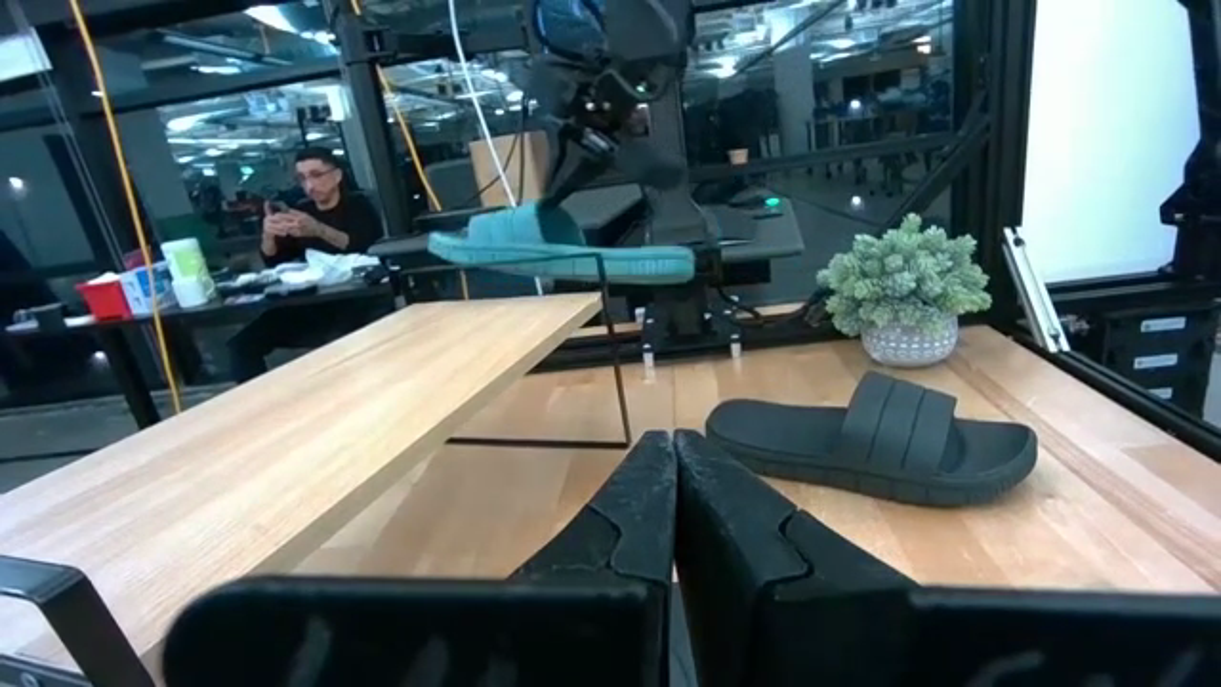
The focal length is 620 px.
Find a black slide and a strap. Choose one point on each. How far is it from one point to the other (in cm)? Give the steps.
Black slide: at (888, 447), depth ≈ 42.4 cm
Strap: at (901, 413), depth ≈ 43.6 cm
Gap in the image plane ≈ 2.7 cm
Depth gap = 43.6 - 42.4 = 1.2 cm
Total distance = √(gap in the image plane² + depth gap²) = √(2.7² + 1.2²) = 3.0 cm
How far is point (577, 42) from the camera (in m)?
0.477
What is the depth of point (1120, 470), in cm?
42.8
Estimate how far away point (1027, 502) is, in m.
0.408
